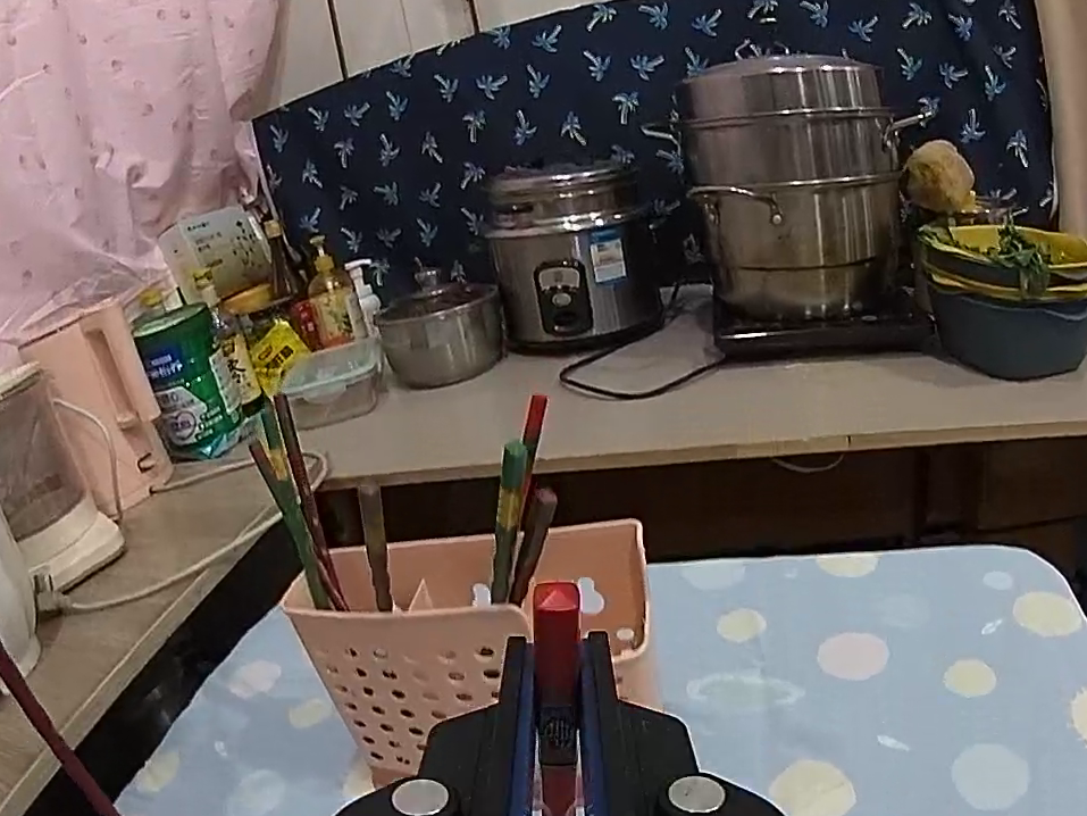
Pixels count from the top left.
- To get the pink perforated utensil holder at pixel <394, 674> over to the blue planet-print cloth at pixel <925, 689>, would it have to go right or left in the image? Answer in JSON.
- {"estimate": "right"}
- Is the rice cooker too wide to fit between the fingers when they open to 50 cm? Answer in JSON.
- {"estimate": false}
- Judging by the image, which way, down or up, should the pink perforated utensil holder at pixel <394, 674> go to reach the rice cooker? Answer in JSON.
- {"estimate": "up"}
- Pick the rice cooker as your reference: is the blue planet-print cloth at pixel <925, 689> to the left or to the right in the frame? Answer in JSON.
- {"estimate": "right"}
- If a person carried the pink perforated utensil holder at pixel <394, 674> to the rice cooker, would they be moving it farther from the camera or closer to the camera? Answer in JSON.
- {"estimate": "farther"}
- To get to the blue planet-print cloth at pixel <925, 689>, which way along the depth axis does the rice cooker move, closer to the camera or farther from it? Answer in JSON.
- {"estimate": "closer"}
- To drag the rice cooker across to the blue planet-print cloth at pixel <925, 689>, does it go up or down in the image? Answer in JSON.
- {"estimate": "down"}
